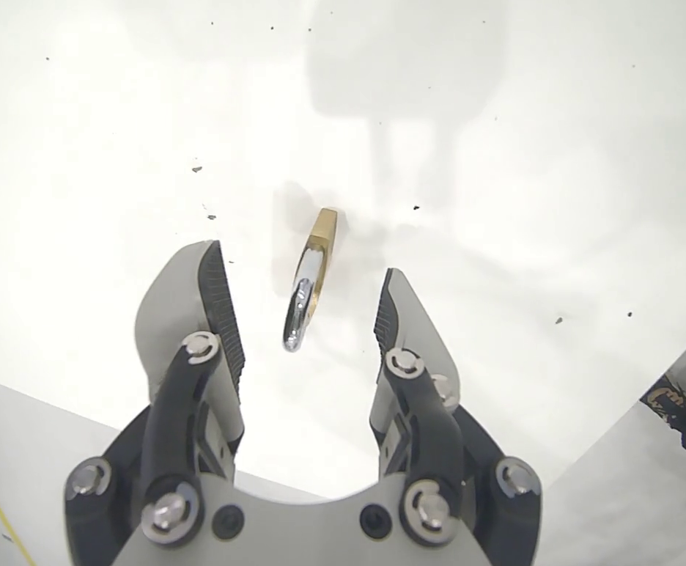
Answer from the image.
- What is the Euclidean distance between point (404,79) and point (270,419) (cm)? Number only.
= 21.8
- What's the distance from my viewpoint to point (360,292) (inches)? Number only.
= 7.3
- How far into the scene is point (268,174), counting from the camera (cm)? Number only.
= 15.7
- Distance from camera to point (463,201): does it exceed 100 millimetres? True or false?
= True
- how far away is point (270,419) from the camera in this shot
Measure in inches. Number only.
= 9.6
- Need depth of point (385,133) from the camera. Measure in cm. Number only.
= 14.5
